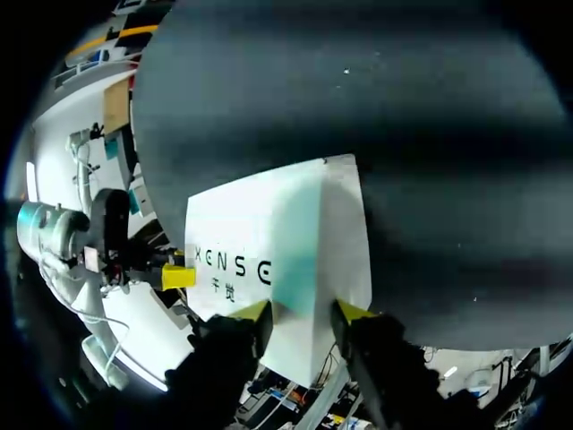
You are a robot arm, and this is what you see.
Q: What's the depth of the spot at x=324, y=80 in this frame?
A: 10.0 centimeters or so.
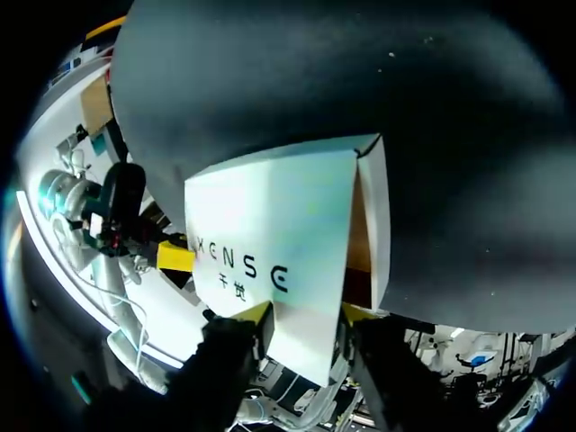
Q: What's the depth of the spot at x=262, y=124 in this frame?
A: 12.9 centimeters or so.
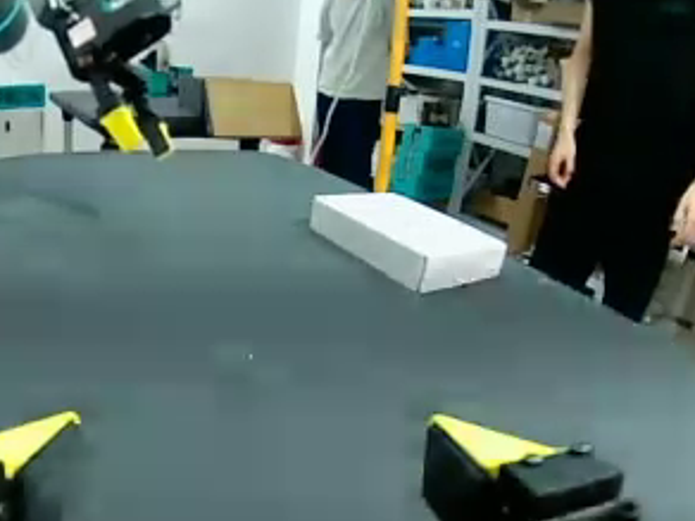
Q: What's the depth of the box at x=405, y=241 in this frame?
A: 52.0 centimeters or so.
